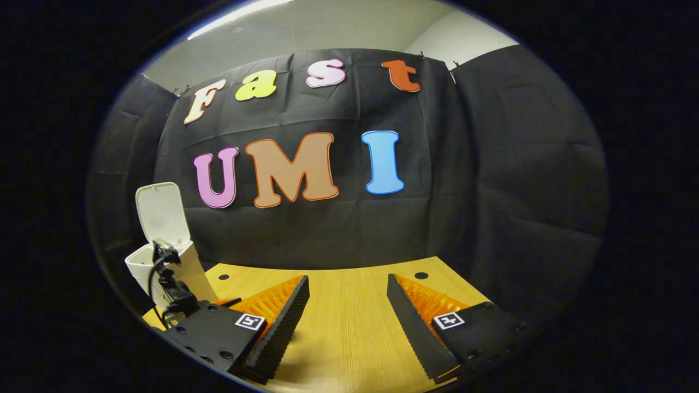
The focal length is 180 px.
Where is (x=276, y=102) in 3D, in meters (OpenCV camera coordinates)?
(-0.324, -0.586, 0.640)

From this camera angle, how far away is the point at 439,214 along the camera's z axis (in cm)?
74.9

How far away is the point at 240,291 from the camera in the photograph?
1.777 ft

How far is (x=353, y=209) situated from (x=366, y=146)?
301 mm

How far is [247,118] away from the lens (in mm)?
637

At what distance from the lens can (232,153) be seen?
64.5 centimetres

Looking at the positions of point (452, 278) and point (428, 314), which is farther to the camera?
point (452, 278)

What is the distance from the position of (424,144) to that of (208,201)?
3.425ft

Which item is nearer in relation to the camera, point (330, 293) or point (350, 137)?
point (330, 293)

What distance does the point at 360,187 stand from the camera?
71.1 centimetres

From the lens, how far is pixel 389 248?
763 mm

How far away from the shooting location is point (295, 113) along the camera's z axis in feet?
2.128

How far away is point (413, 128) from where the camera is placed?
685 millimetres

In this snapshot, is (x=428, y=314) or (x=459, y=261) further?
(x=459, y=261)

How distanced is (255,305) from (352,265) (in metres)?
0.709

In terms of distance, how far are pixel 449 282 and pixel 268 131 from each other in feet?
3.334

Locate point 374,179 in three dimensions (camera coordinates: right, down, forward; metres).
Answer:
(0.114, -0.156, 0.708)

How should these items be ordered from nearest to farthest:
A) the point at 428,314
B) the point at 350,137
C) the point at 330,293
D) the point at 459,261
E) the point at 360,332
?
the point at 428,314, the point at 360,332, the point at 330,293, the point at 350,137, the point at 459,261

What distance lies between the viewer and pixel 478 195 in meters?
0.732

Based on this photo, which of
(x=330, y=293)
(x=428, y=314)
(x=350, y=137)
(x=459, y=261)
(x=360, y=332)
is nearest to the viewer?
(x=428, y=314)

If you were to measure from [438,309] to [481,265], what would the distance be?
0.945m

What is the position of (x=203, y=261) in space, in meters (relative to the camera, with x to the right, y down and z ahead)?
(-0.787, 0.300, 0.714)

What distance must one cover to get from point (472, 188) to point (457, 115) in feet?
1.453
